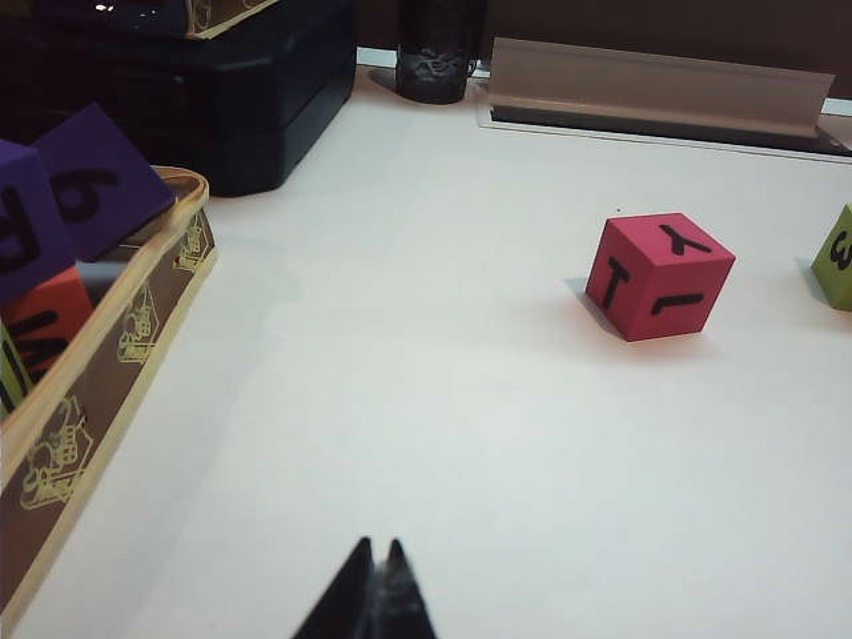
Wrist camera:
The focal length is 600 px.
Q: If the arm slides the lime green block at column 16, row 385 to the right in the image, does that move it away from or toward the red block at column 658, row 276?
A: Toward
Q: If someone said the lime green block at column 16, row 385 is to the right of the red block at column 658, row 276 in this photo, would they be wrong?
A: Yes
Q: Treated as a south-up map, would the lime green block at column 16, row 385 lie to the south of the red block at column 658, row 276?
A: No
Q: With a gradient filter shading the lower part of the frame, which of the red block at column 658, row 276 or the lime green block at column 16, row 385 receives heavier shading?
A: The lime green block
